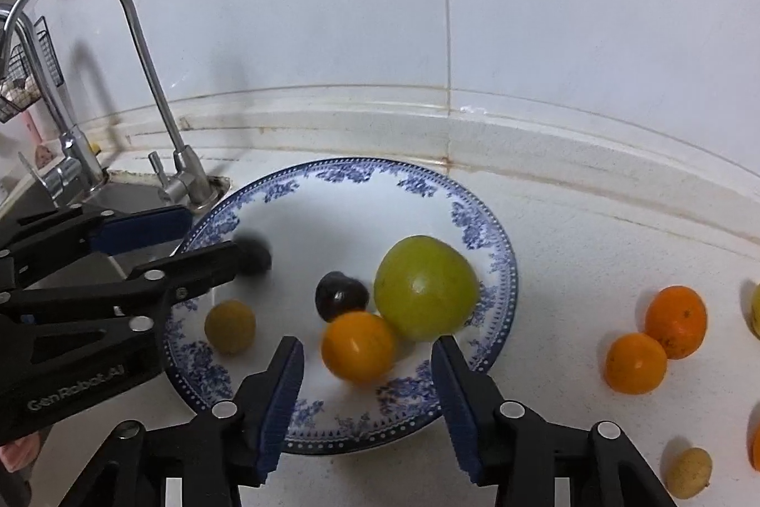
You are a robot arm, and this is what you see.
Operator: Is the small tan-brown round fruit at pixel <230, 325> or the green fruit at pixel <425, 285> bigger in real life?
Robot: the green fruit
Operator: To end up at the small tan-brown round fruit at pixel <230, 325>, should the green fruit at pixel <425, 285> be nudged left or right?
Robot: left
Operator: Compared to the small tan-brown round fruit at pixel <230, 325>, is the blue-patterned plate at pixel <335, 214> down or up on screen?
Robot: up
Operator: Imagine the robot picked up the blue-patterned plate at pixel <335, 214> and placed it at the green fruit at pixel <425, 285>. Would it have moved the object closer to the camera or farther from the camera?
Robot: closer
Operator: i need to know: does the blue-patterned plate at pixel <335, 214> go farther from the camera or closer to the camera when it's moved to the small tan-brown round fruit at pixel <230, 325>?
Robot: closer
